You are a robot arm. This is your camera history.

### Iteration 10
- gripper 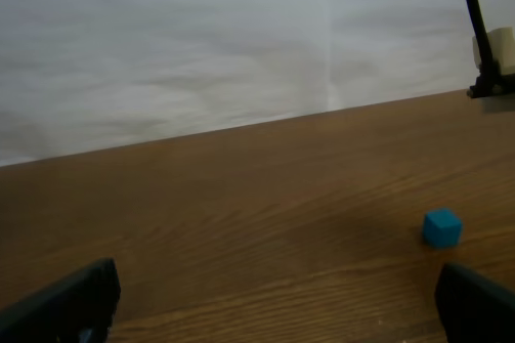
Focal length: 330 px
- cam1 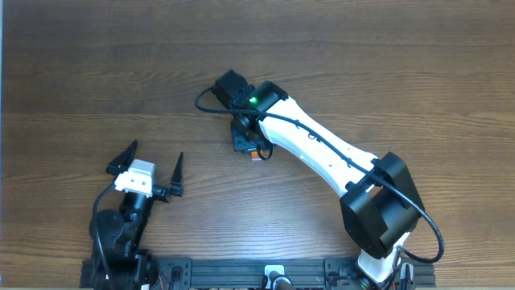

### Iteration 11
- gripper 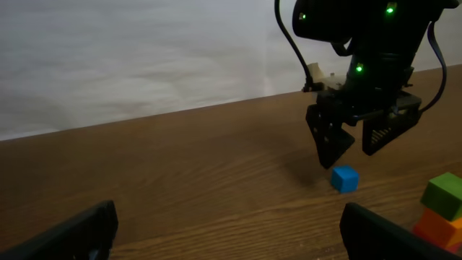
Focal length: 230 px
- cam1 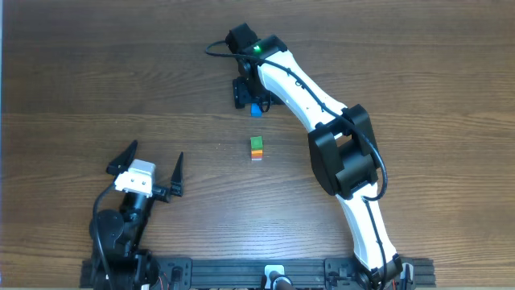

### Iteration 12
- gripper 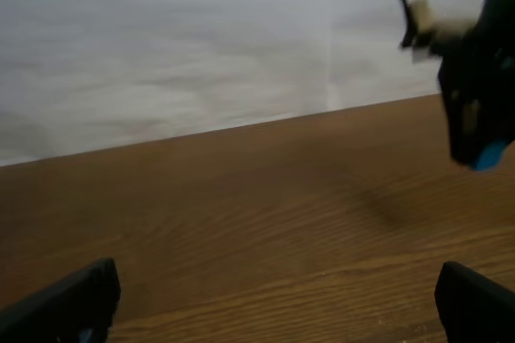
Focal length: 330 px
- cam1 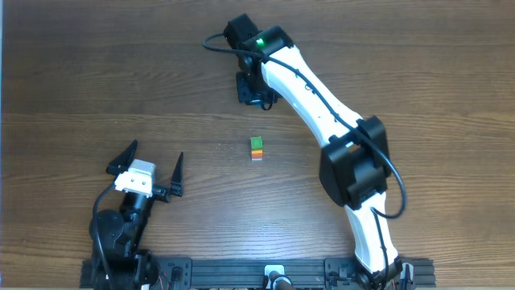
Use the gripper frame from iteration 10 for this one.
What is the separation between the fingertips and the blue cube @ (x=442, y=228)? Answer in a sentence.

The straight-line distance between the gripper tips and the blue cube @ (x=442, y=228) is 28.4 centimeters.

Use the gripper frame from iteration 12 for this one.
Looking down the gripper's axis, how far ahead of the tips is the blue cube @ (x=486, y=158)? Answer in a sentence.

The fingertips would draw even with the blue cube @ (x=486, y=158) after a forward move of 17.6 centimeters.

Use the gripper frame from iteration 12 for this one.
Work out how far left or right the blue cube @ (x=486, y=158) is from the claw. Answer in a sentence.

The arm's lateral step to align the jaws with the blue cube @ (x=486, y=158) is 16.0 centimeters to the right.

